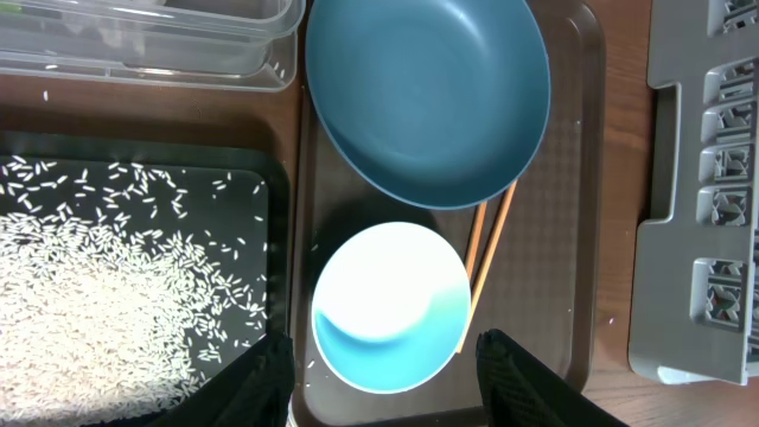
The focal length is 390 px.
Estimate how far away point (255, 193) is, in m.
0.281
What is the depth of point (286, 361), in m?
0.095
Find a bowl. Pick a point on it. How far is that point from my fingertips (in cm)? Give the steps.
Where the fingertips would meet: at (378, 350), depth ≈ 9.5 cm
Bowl: at (391, 294), depth ≈ 31.7 cm
Forward = object depth - fingertip depth = 31.7 - 9.5 = 22.2 cm
Right of the fingertips ≈ 0.9 cm
Down from the fingertips ≈ 3.2 cm
Straight-line distance = √(forward² + right² + down²) = √(22.2² + 0.9² + 3.2²) = 22.4 cm
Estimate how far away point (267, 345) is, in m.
0.084
